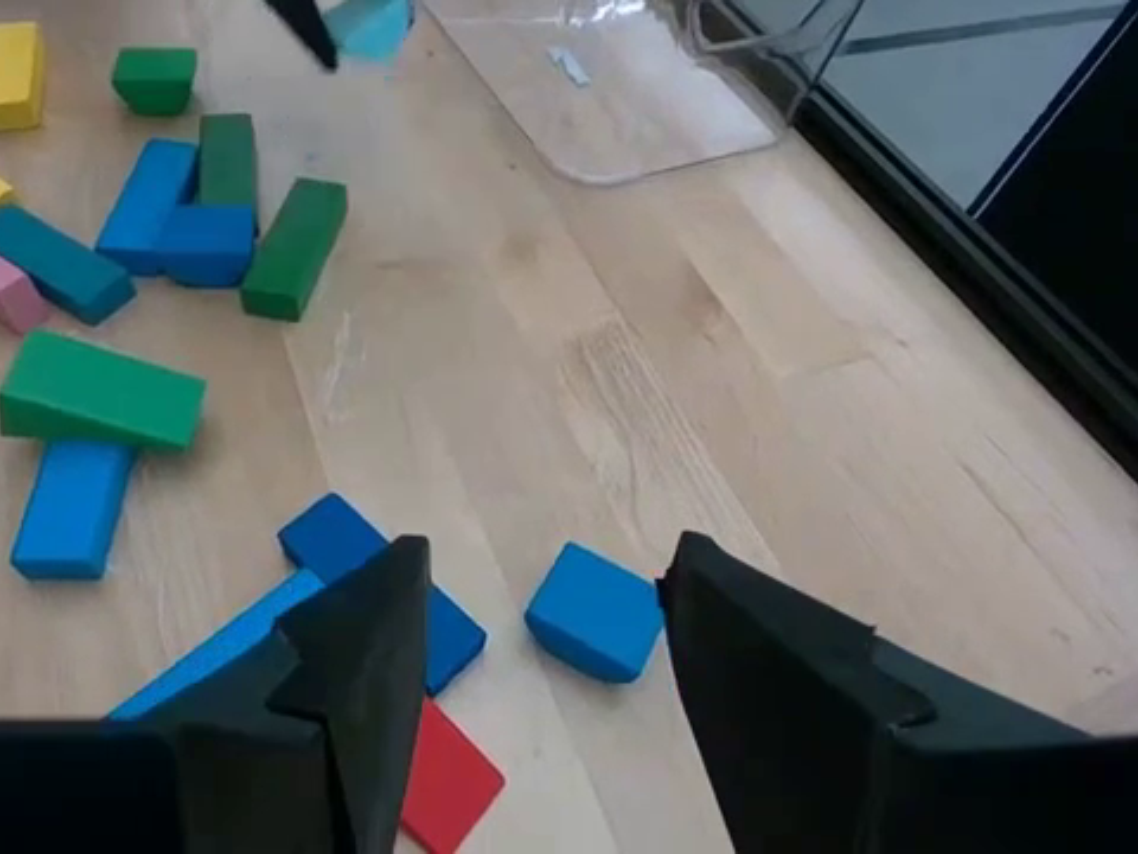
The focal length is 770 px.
**Width of the blue cube please. Measure in centimetres.**
approx. 3.9 cm

**How far away does the red block sit from the point where this was shot (centimetres)?**
approx. 21.5 cm

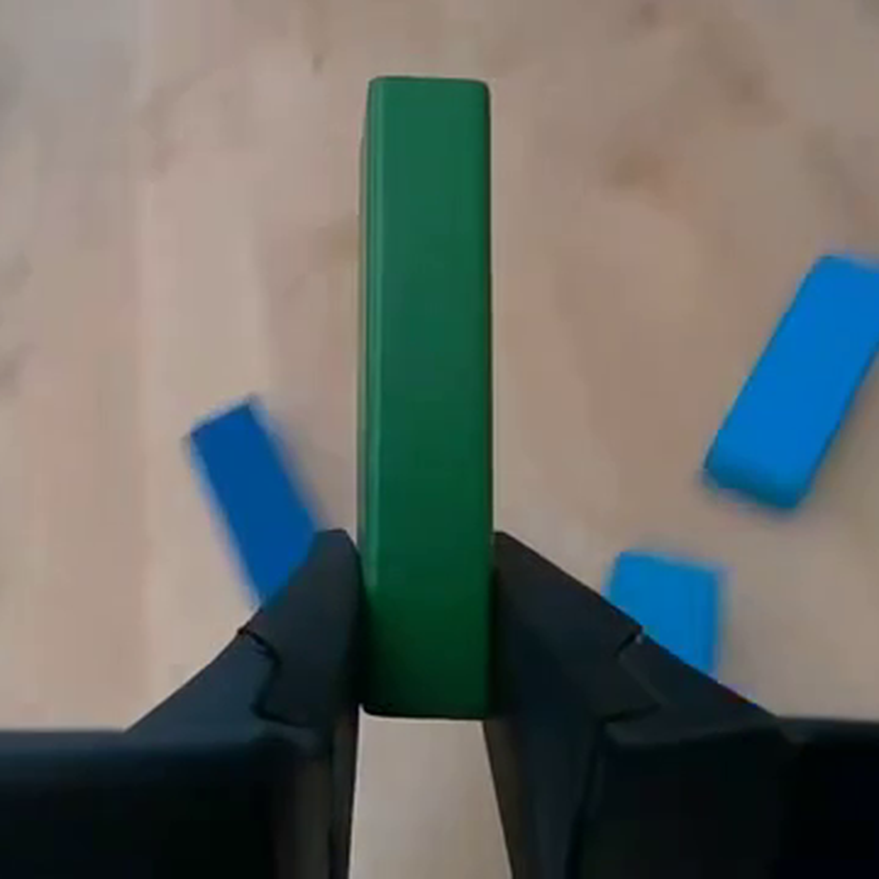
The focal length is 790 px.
**Width of the green bar please. Measure in centimetres.**
approx. 1.5 cm

**How far away does the green bar sit from the point where this was shot (centimetres)?**
approx. 9.2 cm

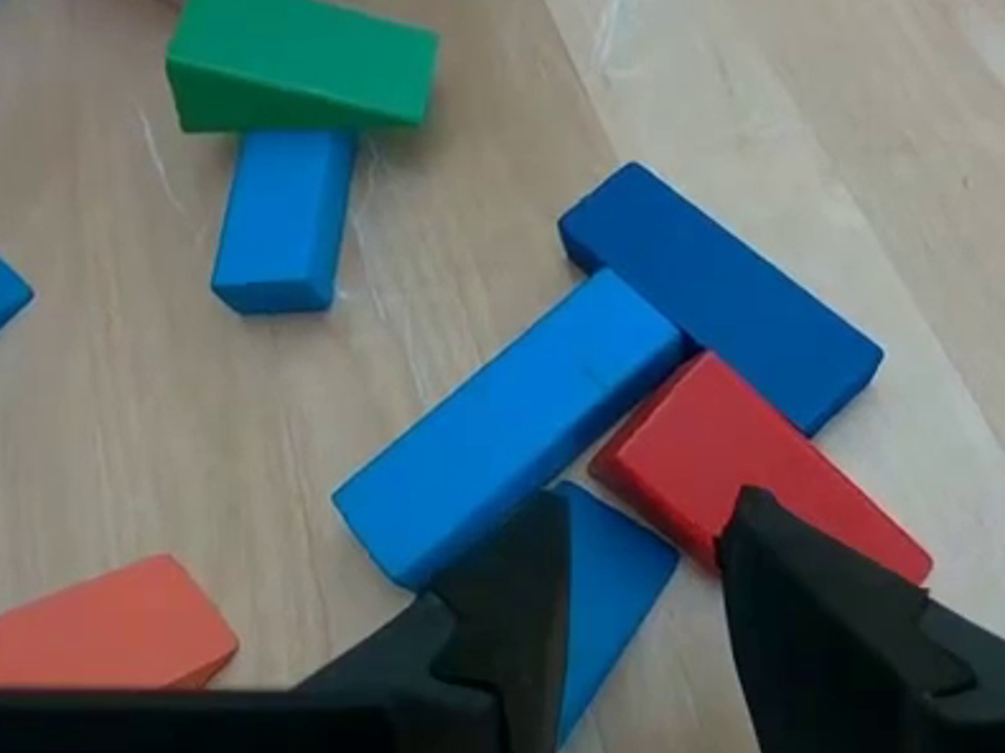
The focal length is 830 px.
**How far away does the green block sit from the point where this was shot (centimetres)?**
approx. 19.7 cm

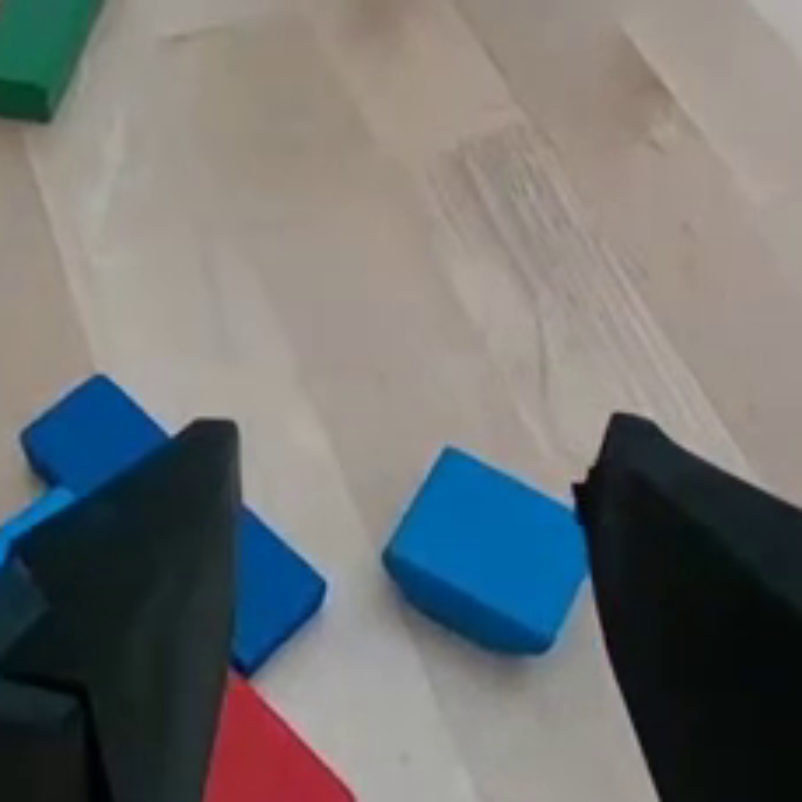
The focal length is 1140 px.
**How far away does the small blue block sit from the point where this was shot (centimetres)?**
approx. 23.5 cm

